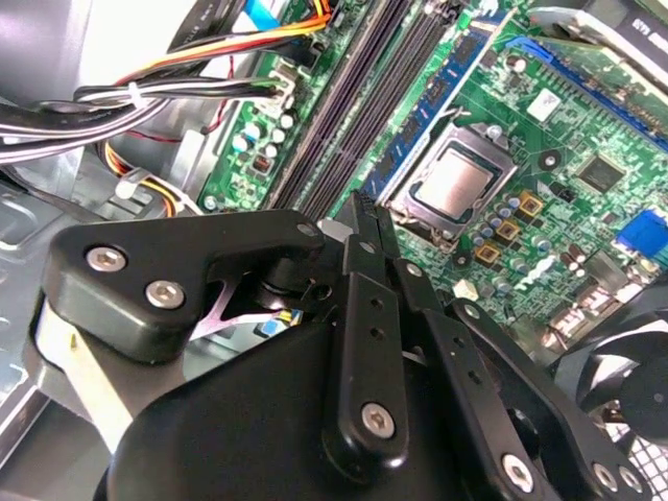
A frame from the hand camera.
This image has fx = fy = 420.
Looking through the camera, pixel <596, 79> is about 169 mm away.
In terms of distance to the camera, between pixel <126, 33> and pixel <78, 297> the larger belongs to pixel <126, 33>.
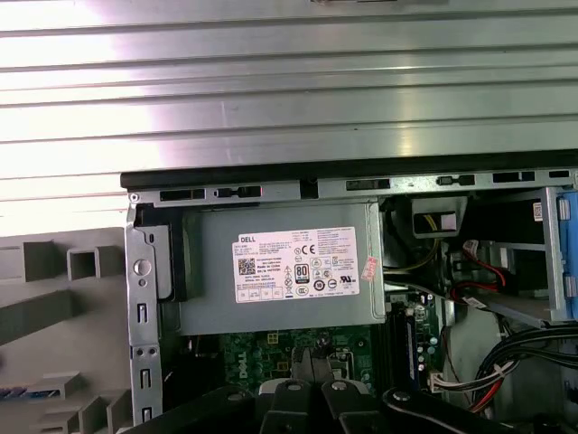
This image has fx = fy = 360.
Looking through the camera, pixel <69, 241> is about 372 mm away.
In terms of distance to the camera, between pixel <431, 107> and pixel <294, 309> the larger belongs to pixel <431, 107>.
